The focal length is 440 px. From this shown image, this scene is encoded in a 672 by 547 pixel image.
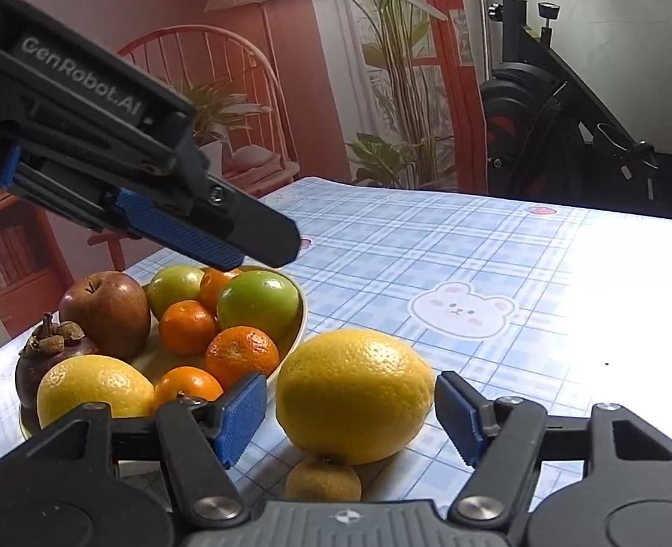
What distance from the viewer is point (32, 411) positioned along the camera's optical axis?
204 mm

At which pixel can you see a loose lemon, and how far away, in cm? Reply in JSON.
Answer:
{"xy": [354, 393], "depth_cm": 15.4}

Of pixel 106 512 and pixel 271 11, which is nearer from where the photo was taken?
pixel 106 512

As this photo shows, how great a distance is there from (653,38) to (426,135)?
0.68 metres

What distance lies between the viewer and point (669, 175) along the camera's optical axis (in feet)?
2.29

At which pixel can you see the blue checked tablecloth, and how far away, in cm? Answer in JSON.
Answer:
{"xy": [621, 354], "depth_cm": 19.0}

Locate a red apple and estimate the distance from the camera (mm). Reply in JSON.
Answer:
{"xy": [107, 315], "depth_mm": 252}

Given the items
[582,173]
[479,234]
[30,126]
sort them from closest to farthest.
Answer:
[30,126] < [479,234] < [582,173]

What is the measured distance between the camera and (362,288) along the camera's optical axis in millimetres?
310

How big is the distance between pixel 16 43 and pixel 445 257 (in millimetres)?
299

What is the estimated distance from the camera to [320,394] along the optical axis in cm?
15.7

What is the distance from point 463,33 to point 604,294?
3.046ft

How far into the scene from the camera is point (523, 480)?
6.4cm

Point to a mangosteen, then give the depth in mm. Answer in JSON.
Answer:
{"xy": [46, 354], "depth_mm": 206}

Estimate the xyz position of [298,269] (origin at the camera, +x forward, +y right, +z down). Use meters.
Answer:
(0.359, -0.030, -0.003)

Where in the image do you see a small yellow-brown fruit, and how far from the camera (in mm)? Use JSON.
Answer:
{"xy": [323, 481], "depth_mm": 147}

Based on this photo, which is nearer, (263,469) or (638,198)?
(263,469)

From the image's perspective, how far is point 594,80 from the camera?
1030 mm

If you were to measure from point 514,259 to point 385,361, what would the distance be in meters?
0.18

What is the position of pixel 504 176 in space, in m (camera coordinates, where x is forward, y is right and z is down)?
(1.137, 0.455, -0.264)

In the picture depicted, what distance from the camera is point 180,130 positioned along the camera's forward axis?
0.329ft

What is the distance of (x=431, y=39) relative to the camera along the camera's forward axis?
92.0cm

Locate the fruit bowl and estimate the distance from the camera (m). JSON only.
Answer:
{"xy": [300, 306], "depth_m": 0.251}
